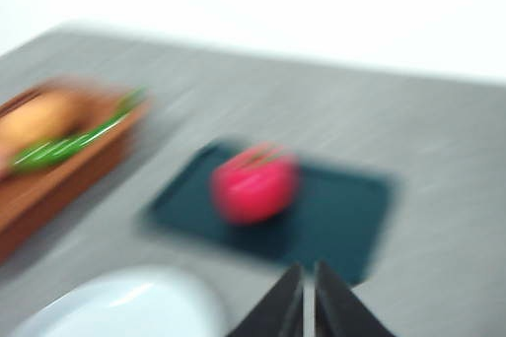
Input: Starting at the middle of the photo, does the path to the white plate at pixel column 122, row 334 head towards or away from the left border?
1. towards 2. away from
Output: 1. towards
Input: From the camera's own point of view, is the tray at pixel column 24, row 201 toward its left or right?
1. right 2. left
Output: 2. left
